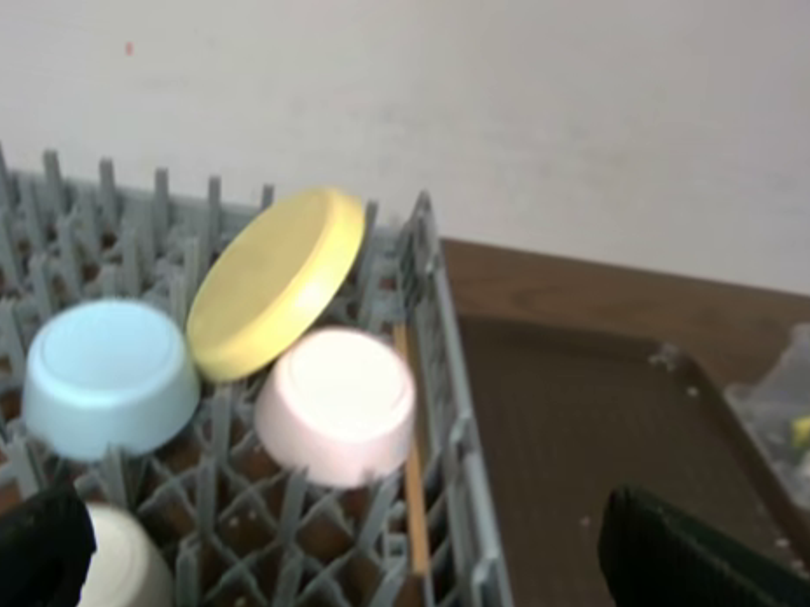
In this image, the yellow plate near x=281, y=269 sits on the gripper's left.
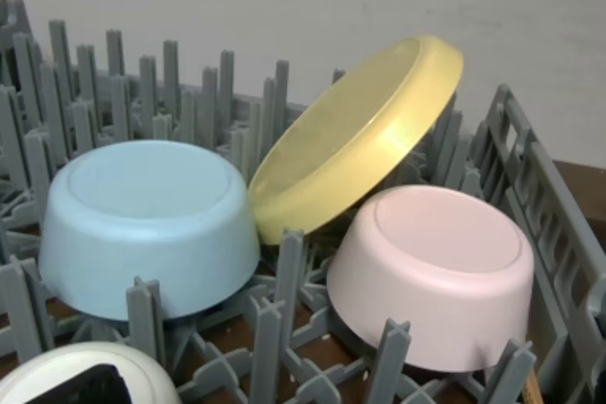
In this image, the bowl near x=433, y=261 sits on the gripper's right.
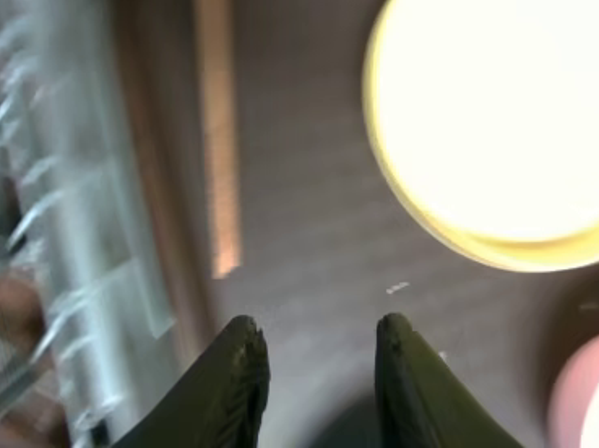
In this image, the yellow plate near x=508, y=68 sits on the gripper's right.
